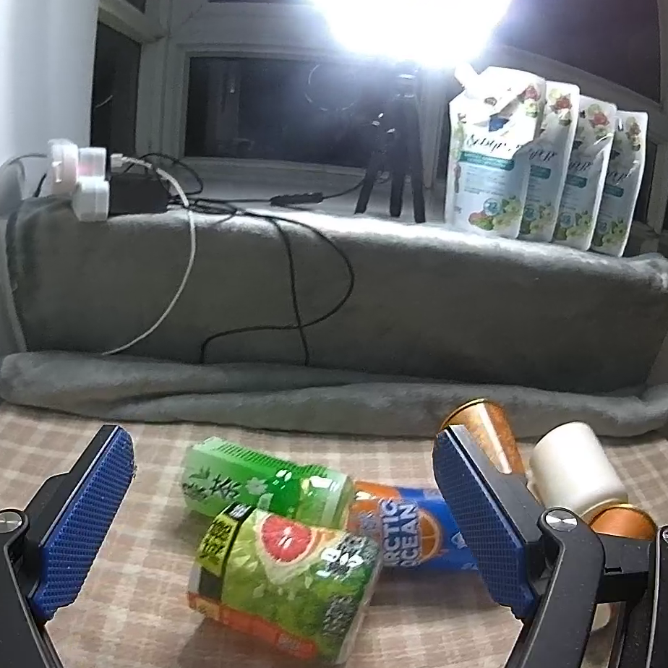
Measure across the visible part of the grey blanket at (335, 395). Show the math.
Real size ≈ 6.5 cm
Endpoints: (333, 434), (337, 370)
Apparent size = √((337 - 333)² + (434 - 370)²) = 64 px
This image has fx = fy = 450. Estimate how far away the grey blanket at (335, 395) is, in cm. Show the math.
Distance = focal length · real size / apparent size = 450 · 6.5 / 64 = 45.7 cm
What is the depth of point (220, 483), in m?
0.297
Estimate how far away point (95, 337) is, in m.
0.459
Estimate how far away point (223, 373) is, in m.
0.440
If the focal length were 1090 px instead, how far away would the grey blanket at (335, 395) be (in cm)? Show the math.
Distance = focal length · real size / apparent size = 1090 · 6.5 / 64 = 110.7 cm
